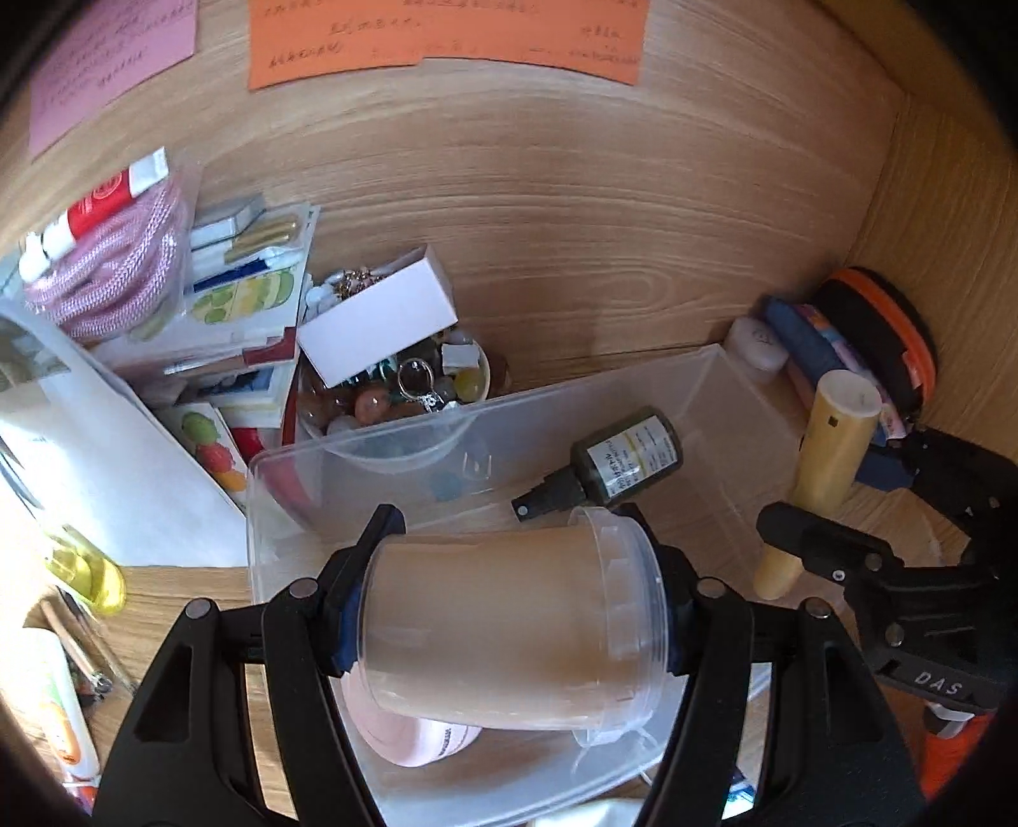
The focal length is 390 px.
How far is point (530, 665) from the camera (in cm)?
6.6
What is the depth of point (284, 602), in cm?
6.7
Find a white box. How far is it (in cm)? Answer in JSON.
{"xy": [408, 305], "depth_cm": 16.3}
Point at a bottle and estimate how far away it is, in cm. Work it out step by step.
Location: (623, 457)
Endpoints: (516, 514), (675, 432)
Size in pixels = sqrt((675 - 516)**2 + (514 - 432)**2) = 179 px
Actual size ~ 9.5 cm
Distance = focal length * actual size / size in pixels = 390 * 9.5 / 179 = 20.7 cm
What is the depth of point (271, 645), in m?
0.054
